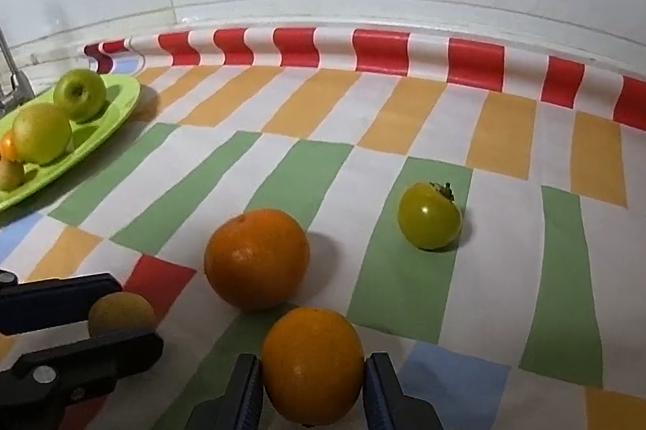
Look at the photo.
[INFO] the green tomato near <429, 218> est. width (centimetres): 3
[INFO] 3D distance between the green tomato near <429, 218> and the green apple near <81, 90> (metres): 0.31
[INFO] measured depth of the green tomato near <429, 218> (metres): 0.17
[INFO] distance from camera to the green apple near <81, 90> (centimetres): 30
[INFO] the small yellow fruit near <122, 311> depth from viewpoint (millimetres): 141
